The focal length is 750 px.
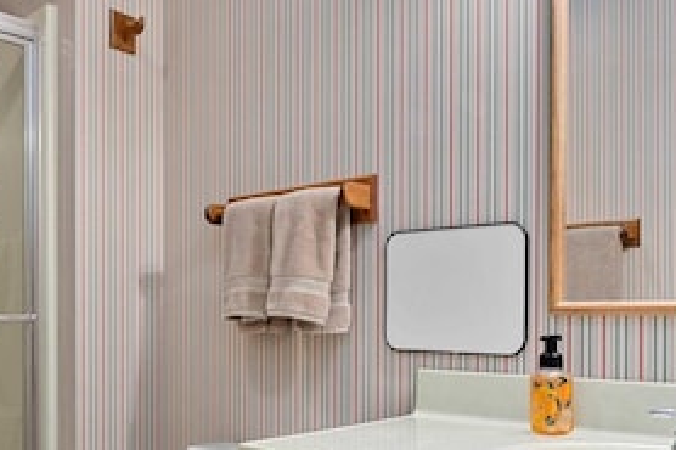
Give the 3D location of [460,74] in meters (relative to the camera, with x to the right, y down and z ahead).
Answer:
(0.25, -0.31, 1.64)

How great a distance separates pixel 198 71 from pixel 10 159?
61cm

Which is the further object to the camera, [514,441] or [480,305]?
[480,305]

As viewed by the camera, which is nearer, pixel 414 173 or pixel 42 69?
pixel 414 173

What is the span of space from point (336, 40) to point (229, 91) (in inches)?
15.3

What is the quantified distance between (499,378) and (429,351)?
0.18 meters

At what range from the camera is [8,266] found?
2.12 meters

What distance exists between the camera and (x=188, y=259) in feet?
7.14

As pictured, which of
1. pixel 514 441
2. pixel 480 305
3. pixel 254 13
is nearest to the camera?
pixel 514 441

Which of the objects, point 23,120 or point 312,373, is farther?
point 23,120

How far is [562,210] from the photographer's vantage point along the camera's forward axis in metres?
1.47

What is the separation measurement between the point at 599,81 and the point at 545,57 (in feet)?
0.38

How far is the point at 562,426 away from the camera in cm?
135

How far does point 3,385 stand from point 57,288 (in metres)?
0.32

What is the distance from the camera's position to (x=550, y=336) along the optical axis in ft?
4.79

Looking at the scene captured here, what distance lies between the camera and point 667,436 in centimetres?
131

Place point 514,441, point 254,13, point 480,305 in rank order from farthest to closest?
point 254,13 → point 480,305 → point 514,441

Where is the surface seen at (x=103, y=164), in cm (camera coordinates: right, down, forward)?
(-68, -17, 214)

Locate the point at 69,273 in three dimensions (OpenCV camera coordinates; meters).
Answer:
(-0.77, 0.14, 2.08)

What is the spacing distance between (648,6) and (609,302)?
1.79ft

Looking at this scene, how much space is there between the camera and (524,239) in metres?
1.52

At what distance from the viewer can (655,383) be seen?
53.3 inches

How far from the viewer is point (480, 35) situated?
162cm
